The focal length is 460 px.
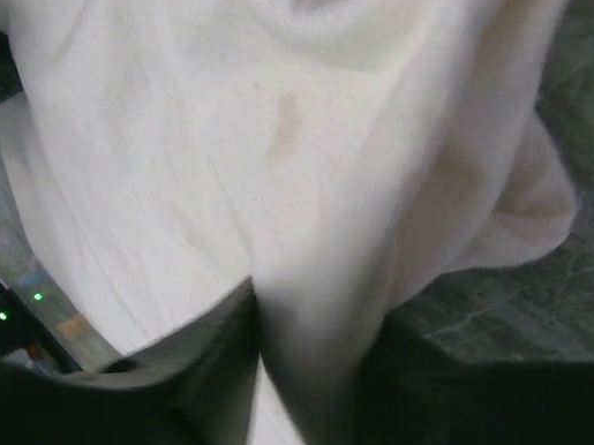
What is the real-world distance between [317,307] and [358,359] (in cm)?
2.3

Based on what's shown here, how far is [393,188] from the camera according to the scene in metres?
0.086

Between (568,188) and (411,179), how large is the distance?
40mm

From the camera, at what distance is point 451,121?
82 millimetres

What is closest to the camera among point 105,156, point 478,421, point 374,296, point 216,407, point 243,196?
point 478,421

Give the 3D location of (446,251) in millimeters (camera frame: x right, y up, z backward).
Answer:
(32, -6, -96)

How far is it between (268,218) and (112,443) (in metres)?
0.071

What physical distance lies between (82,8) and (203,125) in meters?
0.063

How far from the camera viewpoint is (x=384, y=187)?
3.43 inches

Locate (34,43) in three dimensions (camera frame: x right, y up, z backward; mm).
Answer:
(-108, 74, -191)

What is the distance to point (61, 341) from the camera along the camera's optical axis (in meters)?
0.524

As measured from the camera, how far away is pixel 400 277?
0.100 meters

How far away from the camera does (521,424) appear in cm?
3.0

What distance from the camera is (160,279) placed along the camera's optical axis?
19.2 cm

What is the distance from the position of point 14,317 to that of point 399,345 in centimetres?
59.9

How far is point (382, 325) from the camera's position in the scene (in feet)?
0.316

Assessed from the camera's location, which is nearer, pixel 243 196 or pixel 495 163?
pixel 495 163

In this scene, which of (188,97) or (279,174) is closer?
(279,174)

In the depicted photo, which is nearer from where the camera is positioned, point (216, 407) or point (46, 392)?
point (46, 392)

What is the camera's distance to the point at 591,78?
0.086 metres

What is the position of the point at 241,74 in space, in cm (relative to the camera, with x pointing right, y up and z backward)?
(-1.5, 4.0, -12.2)

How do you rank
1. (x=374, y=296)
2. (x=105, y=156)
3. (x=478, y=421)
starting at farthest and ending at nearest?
(x=105, y=156) > (x=374, y=296) > (x=478, y=421)

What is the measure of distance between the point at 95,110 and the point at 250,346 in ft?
0.384
